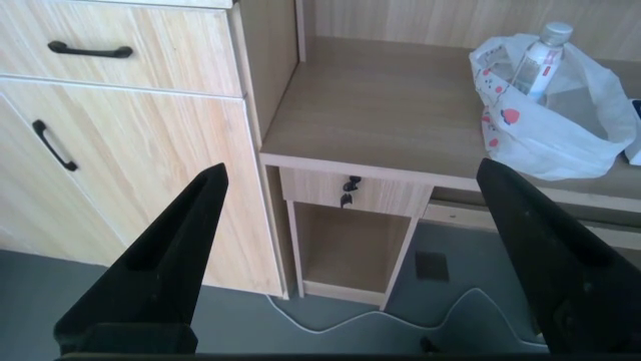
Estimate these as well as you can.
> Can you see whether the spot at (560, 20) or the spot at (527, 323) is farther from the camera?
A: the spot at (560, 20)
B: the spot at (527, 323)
B
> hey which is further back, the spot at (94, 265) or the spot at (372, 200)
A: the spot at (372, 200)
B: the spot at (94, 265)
B
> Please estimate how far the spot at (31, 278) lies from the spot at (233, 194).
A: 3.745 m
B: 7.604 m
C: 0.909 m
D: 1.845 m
C
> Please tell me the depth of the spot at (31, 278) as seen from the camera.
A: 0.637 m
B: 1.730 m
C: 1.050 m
C
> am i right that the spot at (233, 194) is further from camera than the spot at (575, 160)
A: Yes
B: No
A
